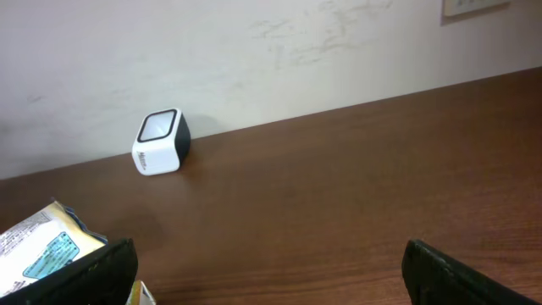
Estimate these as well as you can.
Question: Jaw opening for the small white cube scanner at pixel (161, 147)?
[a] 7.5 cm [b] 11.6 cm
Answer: b

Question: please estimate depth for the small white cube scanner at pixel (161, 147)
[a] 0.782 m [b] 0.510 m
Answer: b

